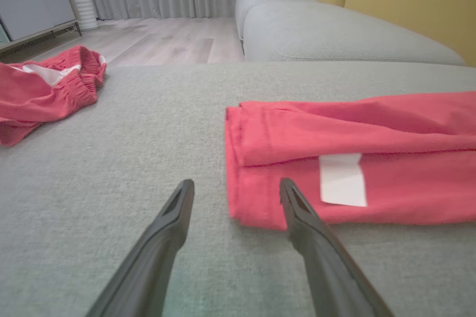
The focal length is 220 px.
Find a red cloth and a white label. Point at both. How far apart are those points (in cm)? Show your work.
Red cloth: pixel (372, 132), depth ≈ 16.3 cm
White label: pixel (341, 178), depth ≈ 14.7 cm
Offset in the image plane ≈ 4.8 cm
Depth offset = 16.3 - 14.7 = 1.6 cm
Straight-line distance = √(offset in the image plane² + depth offset²) = √(4.8² + 1.6²) = 5.1 cm
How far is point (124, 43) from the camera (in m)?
1.94
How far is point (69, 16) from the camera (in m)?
2.07
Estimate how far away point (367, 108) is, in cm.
18.9
